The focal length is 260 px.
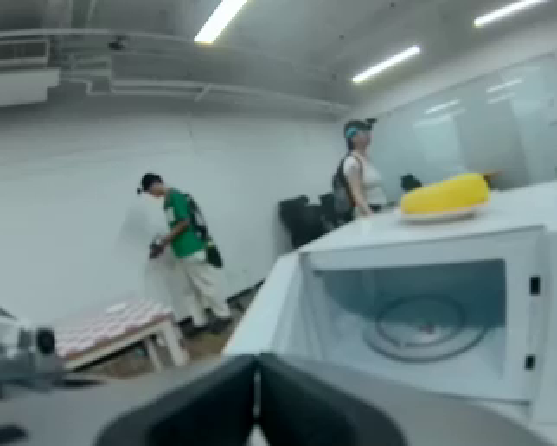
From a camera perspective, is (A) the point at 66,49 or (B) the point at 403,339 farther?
(A) the point at 66,49

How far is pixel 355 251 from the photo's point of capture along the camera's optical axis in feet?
1.20

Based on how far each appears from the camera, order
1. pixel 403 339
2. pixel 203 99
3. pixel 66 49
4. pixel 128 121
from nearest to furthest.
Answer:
pixel 403 339 → pixel 66 49 → pixel 128 121 → pixel 203 99

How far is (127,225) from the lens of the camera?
2666mm

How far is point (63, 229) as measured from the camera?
2196 millimetres

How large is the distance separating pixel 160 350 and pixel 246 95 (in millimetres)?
3778

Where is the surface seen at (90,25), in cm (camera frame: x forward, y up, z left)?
(191.9, 208.9, 189.7)

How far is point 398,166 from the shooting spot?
5.39 m

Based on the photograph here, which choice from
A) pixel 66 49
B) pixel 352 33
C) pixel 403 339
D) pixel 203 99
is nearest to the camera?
pixel 403 339

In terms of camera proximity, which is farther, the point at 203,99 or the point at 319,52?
the point at 319,52

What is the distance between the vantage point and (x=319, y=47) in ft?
14.79

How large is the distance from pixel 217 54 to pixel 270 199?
245.4 centimetres

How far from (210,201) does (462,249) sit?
338.8 centimetres

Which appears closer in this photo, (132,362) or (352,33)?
(132,362)

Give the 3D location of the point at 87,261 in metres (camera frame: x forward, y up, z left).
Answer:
(2.324, -0.412, 2.016)

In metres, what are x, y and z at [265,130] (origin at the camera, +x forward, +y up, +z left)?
(4.351, 1.599, 0.209)

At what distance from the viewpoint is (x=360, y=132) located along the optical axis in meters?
1.84

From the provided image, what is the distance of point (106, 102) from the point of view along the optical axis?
262.1 cm

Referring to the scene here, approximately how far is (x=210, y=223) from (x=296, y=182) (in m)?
1.94

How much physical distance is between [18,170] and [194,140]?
7.199 ft

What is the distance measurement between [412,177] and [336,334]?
5011 millimetres

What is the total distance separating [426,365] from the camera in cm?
35.5

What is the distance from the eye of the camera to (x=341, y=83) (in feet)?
18.97
